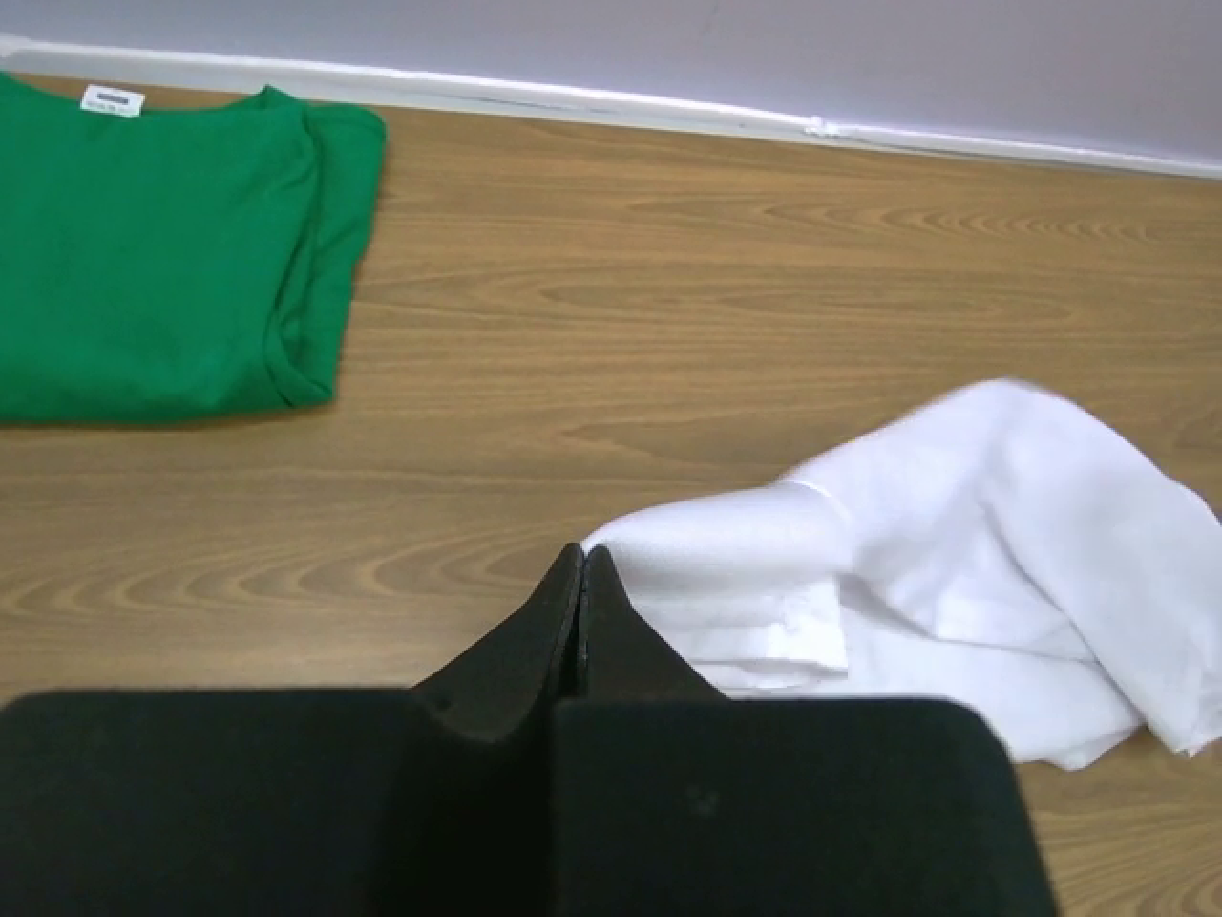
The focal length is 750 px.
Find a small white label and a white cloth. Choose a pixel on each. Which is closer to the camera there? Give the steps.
Small white label: at (104, 100), depth ≈ 42.5 cm
White cloth: at (986, 554), depth ≈ 38.1 cm
Compare the depths: 38.1 < 42.5
Answer: white cloth
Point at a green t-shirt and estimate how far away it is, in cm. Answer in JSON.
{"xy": [180, 247], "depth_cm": 38.7}
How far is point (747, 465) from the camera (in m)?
0.444
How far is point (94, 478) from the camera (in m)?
0.367
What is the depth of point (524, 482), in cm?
41.1
